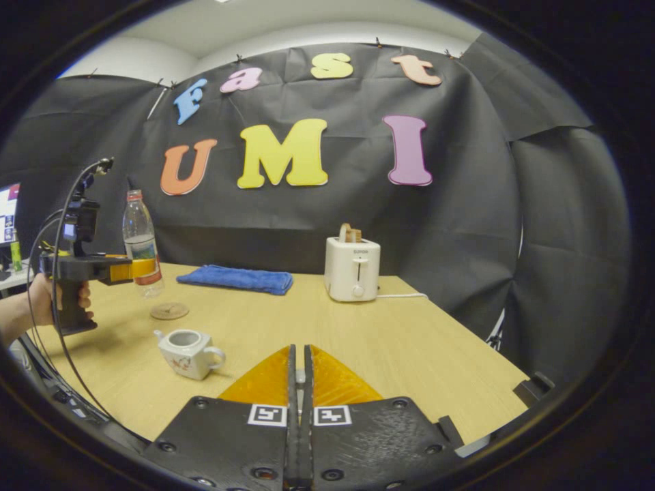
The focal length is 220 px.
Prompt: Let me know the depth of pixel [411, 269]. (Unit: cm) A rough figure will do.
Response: The camera is 80 cm from pixel [411, 269].

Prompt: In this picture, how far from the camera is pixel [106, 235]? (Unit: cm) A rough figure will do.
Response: The camera is 83 cm from pixel [106, 235].

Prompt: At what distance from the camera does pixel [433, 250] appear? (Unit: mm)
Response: I'd say 761 mm.

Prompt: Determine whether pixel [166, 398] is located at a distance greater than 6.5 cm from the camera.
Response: yes

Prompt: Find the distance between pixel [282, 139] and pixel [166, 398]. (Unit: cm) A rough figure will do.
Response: Best guess: 98 cm.

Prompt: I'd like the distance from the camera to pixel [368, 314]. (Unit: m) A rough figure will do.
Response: About 0.49 m from the camera.

